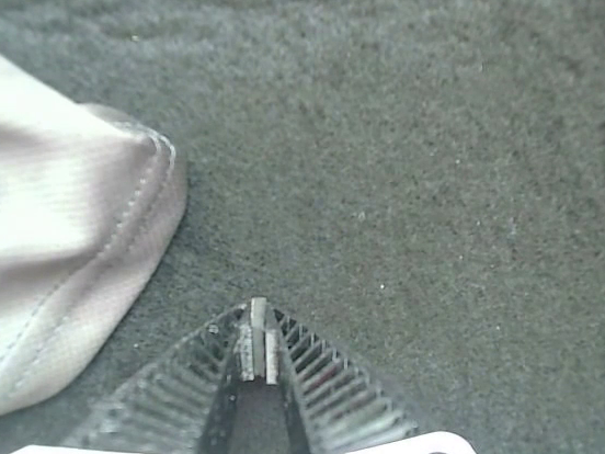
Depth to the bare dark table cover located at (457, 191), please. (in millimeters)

That's 151 millimeters.

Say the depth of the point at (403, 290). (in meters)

Roughly 0.150 meters.

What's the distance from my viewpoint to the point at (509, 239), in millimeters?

The depth is 150 millimeters.

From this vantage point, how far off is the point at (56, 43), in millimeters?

Depth: 155 millimeters.

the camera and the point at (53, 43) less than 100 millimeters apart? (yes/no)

no

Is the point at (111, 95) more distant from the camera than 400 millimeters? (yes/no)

no

